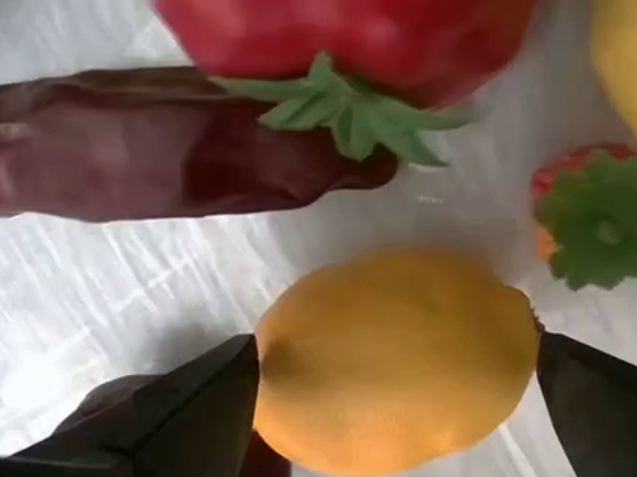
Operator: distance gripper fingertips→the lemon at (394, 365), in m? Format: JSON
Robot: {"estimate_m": 0.012}
